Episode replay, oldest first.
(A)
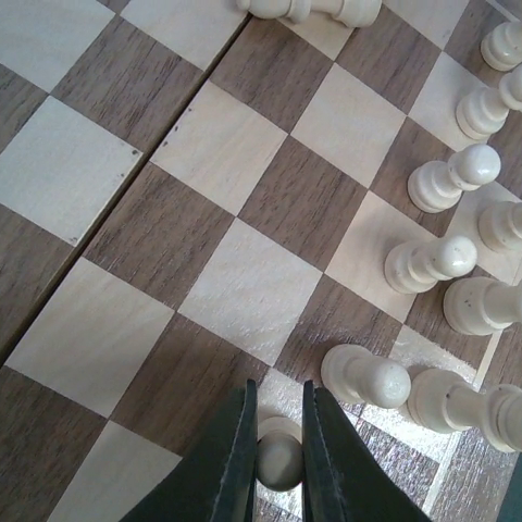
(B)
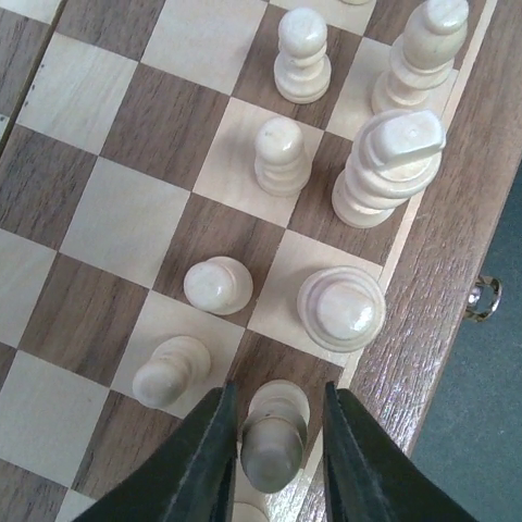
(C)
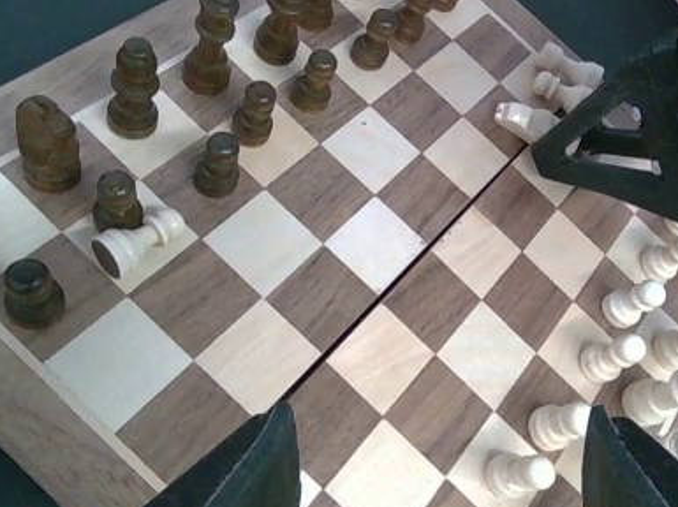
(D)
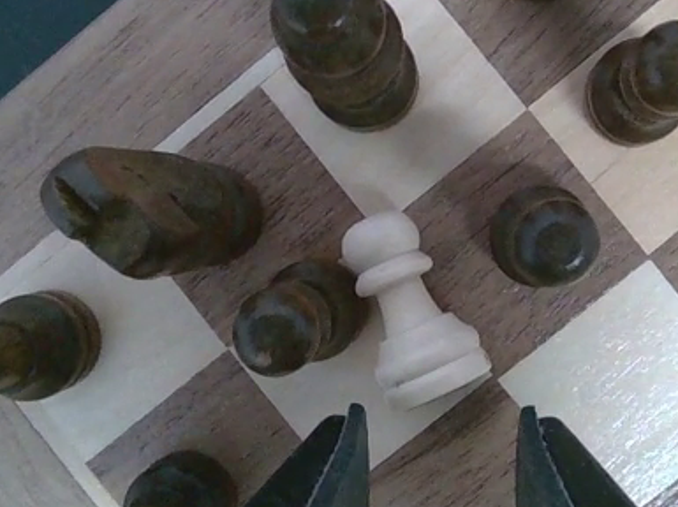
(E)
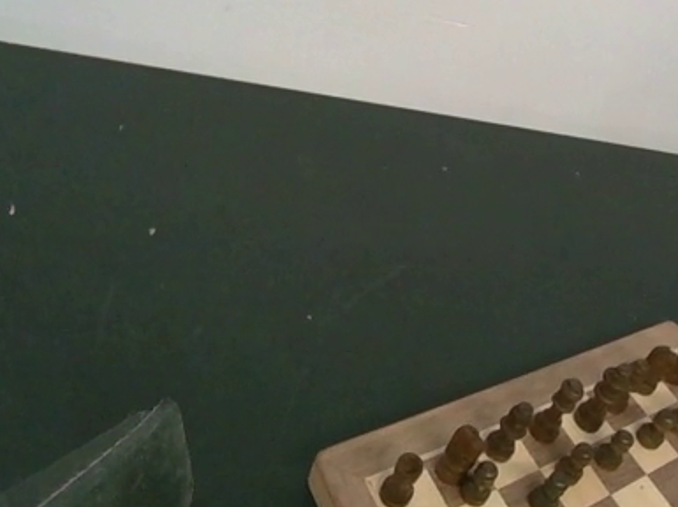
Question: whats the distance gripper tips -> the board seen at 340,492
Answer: 27.1 cm.

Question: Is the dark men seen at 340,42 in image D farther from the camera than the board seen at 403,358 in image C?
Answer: No.

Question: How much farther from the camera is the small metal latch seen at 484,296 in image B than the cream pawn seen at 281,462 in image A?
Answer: 4.9 cm.

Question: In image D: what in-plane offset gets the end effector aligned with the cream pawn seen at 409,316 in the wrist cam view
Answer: 0.5 cm to the left, 1.3 cm up.

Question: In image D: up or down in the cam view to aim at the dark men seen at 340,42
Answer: Up.

